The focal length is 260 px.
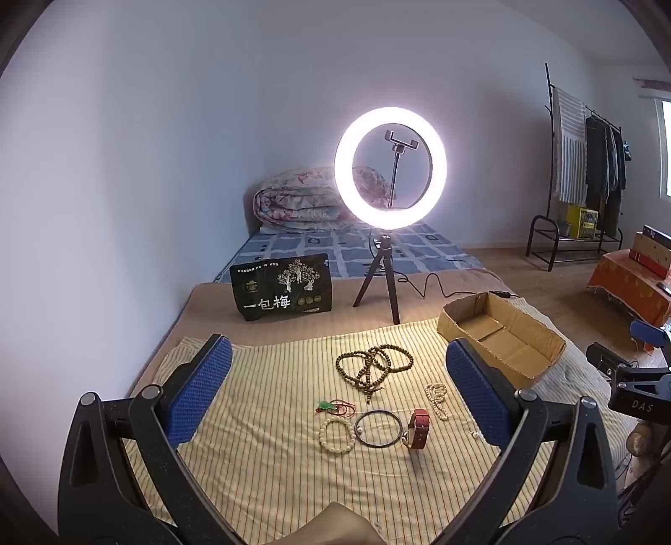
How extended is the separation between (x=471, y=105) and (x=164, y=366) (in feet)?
7.386

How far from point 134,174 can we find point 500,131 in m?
2.275

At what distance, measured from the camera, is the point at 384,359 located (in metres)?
0.470

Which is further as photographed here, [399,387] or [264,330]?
[264,330]

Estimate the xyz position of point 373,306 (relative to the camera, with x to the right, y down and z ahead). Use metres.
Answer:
(0.094, 0.106, 0.657)

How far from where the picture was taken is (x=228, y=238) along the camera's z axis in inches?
40.60

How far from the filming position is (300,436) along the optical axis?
0.314m

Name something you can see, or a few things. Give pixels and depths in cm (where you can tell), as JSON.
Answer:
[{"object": "thin dark metal bangle", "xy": [380, 428]}, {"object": "yellow striped cloth", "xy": [269, 470], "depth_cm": 26.0}, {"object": "red leather strap", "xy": [416, 428], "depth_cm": 27.1}]

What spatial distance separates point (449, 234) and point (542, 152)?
4.186ft

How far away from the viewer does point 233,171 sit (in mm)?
1064

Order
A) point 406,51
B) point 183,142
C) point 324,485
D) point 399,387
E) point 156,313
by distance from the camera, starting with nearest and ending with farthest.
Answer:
point 324,485, point 399,387, point 156,313, point 183,142, point 406,51

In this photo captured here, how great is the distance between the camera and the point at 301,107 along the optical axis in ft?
4.880

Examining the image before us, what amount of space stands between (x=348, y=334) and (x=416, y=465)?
1.038 feet

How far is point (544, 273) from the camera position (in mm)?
1471

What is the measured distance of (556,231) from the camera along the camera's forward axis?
1.431m

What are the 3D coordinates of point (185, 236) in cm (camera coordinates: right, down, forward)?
(-44.0, -8.3, 65.8)

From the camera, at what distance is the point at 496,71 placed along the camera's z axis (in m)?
1.336

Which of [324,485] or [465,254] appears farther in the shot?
[465,254]
